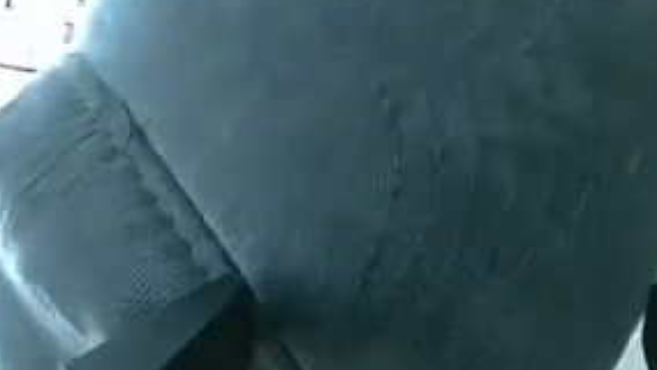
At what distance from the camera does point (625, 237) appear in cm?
~10.9 centimeters
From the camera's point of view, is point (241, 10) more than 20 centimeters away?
no
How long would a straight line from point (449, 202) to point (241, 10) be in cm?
~4.1 centimeters
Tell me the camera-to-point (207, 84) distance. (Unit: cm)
~11.3 centimeters
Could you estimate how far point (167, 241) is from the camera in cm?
~11.6 centimeters
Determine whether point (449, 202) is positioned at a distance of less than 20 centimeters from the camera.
yes
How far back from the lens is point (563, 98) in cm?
~10.6 centimeters
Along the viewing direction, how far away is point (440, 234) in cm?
~11.0 centimeters
